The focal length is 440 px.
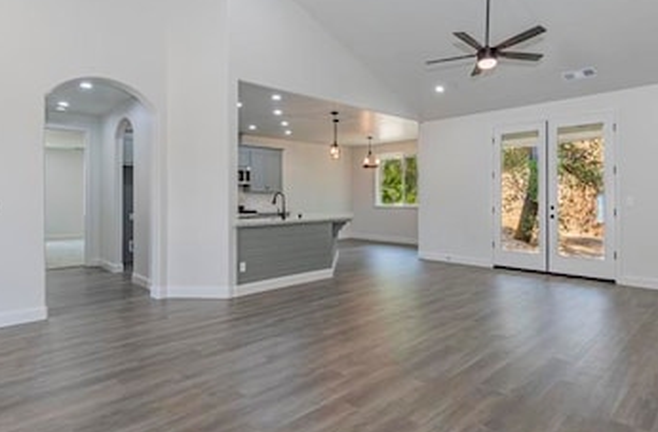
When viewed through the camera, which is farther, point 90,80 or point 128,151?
point 128,151

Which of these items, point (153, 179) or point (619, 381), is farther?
point (153, 179)

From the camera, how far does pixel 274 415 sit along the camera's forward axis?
2.73 m

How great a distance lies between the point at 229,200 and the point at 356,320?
2.16 metres

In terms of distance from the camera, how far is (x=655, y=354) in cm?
355

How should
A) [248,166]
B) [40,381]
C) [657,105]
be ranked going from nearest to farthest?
[40,381] → [657,105] → [248,166]

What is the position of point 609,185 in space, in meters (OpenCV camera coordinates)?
(4.17, -0.47, 6.31)

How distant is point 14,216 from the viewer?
14.8ft

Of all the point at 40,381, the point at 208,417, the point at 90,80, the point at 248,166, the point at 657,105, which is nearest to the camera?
the point at 208,417

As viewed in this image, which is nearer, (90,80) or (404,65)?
(90,80)

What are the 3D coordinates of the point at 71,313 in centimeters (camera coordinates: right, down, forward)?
(-274, 101, 503)

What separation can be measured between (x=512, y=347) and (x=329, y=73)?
4631 millimetres

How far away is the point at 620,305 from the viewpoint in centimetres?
507

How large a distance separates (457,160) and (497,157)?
0.81 m

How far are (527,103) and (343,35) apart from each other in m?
3.24

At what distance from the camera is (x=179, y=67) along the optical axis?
17.6 ft

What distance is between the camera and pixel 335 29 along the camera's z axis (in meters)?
6.46

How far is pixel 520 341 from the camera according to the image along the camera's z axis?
12.9 feet

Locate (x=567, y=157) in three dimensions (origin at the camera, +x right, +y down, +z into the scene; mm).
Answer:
(3809, -960, 6777)

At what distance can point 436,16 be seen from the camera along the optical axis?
5.54m

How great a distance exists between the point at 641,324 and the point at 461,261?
155 inches

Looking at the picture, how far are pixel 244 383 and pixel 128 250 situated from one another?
5.25 meters

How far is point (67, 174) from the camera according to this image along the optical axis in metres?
13.4
